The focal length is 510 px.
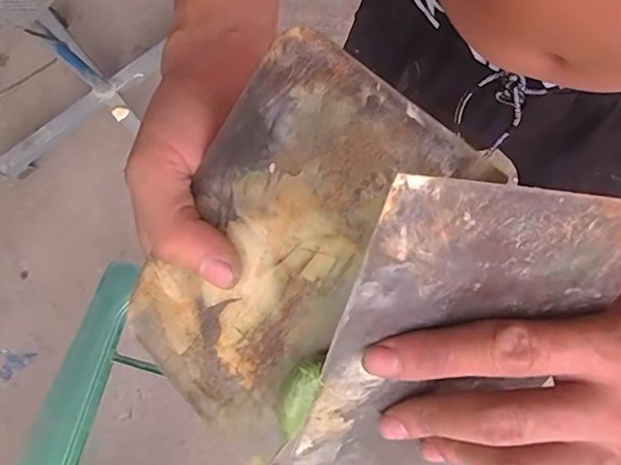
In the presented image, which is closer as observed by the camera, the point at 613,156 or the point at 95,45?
the point at 613,156

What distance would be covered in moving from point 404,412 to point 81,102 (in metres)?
1.339

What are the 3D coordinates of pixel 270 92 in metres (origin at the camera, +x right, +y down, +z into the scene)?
(-0.015, -0.056, 0.201)

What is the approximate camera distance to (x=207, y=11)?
0.275 m

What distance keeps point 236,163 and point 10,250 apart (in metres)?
1.333

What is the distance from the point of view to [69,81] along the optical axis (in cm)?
140.0

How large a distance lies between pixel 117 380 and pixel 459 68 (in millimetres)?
1119

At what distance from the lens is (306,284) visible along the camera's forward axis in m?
0.205

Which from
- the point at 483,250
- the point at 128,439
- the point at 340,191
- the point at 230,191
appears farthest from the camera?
the point at 128,439

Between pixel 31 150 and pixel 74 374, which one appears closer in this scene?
pixel 74 374

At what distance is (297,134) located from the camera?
198 millimetres

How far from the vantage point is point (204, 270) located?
0.215 metres

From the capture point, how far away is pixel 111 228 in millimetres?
1357

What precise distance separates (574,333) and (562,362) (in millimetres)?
11

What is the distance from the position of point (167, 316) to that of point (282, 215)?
0.269 ft

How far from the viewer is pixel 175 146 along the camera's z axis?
8.78 inches

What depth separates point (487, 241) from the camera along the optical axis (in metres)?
0.150

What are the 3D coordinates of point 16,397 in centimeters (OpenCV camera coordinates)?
(-70.1, 39.4, 131.9)

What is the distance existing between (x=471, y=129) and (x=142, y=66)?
3.558 feet

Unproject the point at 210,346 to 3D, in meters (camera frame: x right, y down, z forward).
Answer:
(-0.044, 0.051, 0.235)

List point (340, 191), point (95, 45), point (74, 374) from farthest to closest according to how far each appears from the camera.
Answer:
point (95, 45)
point (74, 374)
point (340, 191)

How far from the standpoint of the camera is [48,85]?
4.504 feet

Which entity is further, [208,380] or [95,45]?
[95,45]
